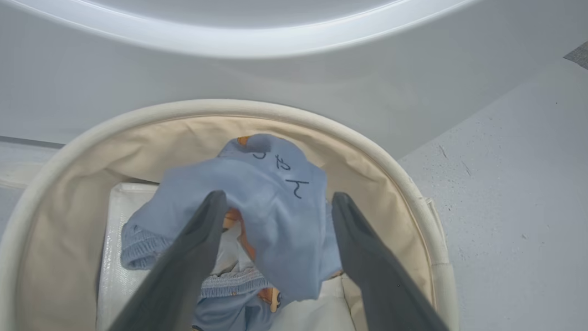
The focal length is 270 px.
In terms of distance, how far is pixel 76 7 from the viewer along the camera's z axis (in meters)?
0.166

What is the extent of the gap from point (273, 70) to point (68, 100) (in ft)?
0.627

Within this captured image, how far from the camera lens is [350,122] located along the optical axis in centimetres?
26.6

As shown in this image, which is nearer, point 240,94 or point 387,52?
point 387,52

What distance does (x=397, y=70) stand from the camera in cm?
20.1

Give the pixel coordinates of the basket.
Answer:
(67, 209)

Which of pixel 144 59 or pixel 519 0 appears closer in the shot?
pixel 519 0

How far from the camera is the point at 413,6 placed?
16.1 centimetres

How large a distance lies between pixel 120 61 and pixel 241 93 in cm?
9.2

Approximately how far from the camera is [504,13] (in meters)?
0.154

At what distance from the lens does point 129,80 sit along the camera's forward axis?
0.696 feet

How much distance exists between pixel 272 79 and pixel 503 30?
15.4cm

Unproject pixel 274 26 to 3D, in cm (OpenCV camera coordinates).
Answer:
(-1.4, -9.6, 18.7)

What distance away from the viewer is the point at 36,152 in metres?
0.337

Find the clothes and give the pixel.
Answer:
(261, 220)

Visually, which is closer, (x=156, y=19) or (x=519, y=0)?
(x=519, y=0)

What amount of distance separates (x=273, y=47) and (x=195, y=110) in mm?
77

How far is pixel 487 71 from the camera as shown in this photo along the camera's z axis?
20.2cm

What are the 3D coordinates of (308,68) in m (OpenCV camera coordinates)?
(0.010, -0.071, 0.200)
